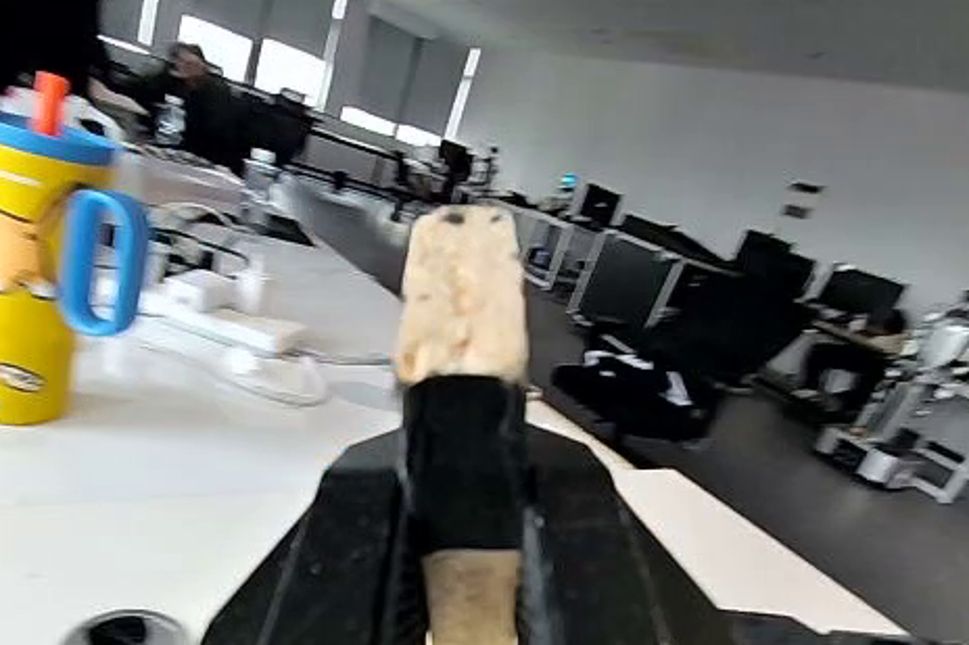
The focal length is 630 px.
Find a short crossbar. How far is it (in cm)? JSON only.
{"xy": [462, 301], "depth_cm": 7.1}
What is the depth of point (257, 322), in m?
0.740
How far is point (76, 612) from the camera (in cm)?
33.0
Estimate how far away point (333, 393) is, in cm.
69.6
